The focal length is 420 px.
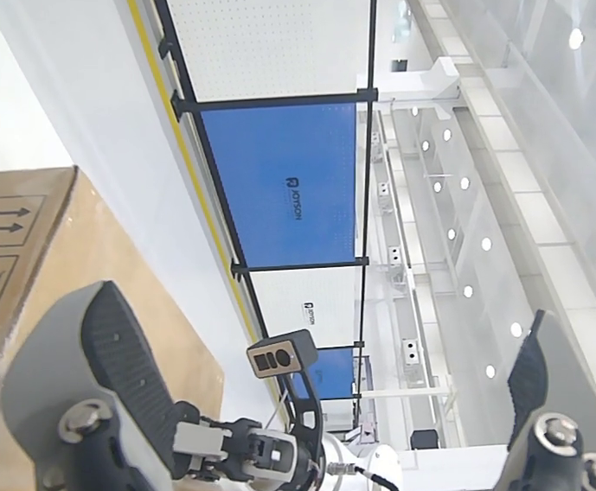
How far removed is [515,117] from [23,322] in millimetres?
6745

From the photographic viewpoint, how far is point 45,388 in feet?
0.26

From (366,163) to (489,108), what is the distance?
425.8 cm

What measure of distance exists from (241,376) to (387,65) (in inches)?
214.05

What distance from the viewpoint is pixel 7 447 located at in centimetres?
15.3

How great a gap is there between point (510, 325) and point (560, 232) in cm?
141.0

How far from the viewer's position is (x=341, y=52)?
7.471 feet

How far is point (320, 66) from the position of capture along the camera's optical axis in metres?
2.34

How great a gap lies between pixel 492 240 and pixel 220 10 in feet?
16.42

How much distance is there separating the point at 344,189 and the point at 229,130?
852 millimetres

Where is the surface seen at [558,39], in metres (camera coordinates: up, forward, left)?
(2.561, 5.063, -3.196)

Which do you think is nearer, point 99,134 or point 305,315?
point 99,134

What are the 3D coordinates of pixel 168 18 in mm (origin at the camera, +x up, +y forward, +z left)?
(1119, 2191, 641)

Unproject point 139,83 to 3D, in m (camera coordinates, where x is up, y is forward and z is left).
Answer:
(0.753, 2.052, 0.736)

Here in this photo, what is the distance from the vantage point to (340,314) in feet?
12.89

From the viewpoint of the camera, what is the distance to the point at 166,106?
7.686 ft

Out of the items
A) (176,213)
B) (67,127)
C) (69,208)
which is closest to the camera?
(69,208)

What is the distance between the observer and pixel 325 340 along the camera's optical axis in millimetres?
4260

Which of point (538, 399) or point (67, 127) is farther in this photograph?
point (67, 127)

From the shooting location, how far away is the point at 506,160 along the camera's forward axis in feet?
18.23

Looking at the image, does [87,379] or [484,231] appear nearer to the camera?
[87,379]

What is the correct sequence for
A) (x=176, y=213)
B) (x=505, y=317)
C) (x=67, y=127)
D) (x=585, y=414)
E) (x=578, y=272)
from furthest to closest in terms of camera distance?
(x=505, y=317) → (x=578, y=272) → (x=176, y=213) → (x=67, y=127) → (x=585, y=414)

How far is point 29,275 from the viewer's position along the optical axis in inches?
7.50
